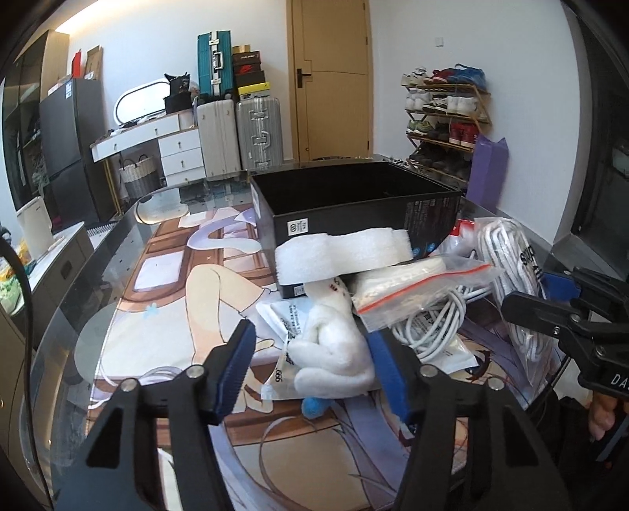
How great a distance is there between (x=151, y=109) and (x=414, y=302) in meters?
2.172

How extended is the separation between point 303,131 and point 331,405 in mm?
2237

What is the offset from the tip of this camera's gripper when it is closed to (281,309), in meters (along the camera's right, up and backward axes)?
(-0.019, 0.005, -0.016)

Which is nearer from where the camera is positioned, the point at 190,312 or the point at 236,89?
the point at 190,312

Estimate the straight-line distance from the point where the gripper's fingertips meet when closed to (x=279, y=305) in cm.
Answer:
3.0

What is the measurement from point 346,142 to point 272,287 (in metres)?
2.309

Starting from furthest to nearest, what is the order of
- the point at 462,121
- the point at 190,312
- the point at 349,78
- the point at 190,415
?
the point at 349,78, the point at 462,121, the point at 190,312, the point at 190,415

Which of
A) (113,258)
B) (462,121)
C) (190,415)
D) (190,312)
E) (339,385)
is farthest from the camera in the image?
(462,121)

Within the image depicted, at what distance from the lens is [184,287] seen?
0.595 ft

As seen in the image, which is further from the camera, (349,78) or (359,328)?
(349,78)

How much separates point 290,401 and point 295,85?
88.47 inches

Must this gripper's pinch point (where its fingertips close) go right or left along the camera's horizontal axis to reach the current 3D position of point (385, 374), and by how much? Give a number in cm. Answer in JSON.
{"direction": "right", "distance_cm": 2.7}

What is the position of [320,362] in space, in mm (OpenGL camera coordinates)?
(3, -41, -91)

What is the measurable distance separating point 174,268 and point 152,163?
181.5cm

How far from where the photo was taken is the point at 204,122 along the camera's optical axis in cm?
131.0

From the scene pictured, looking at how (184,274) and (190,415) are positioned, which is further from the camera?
(184,274)

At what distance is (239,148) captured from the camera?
4.990 feet

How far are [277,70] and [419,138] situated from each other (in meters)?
1.302

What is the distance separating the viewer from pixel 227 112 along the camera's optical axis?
52.10 inches

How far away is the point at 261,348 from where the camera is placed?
13.4 centimetres

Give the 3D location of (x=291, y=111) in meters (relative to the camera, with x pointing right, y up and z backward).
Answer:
(-0.189, 1.308, -1.817)

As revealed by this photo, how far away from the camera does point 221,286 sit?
0.596 ft

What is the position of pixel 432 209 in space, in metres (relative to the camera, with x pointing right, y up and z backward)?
(0.091, 0.040, -0.166)

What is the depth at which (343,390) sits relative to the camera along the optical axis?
87 mm

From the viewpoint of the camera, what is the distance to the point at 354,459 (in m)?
0.079

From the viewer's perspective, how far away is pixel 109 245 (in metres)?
0.269

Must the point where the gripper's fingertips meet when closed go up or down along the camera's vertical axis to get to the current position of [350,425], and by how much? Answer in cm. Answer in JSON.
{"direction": "down", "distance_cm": 4.3}
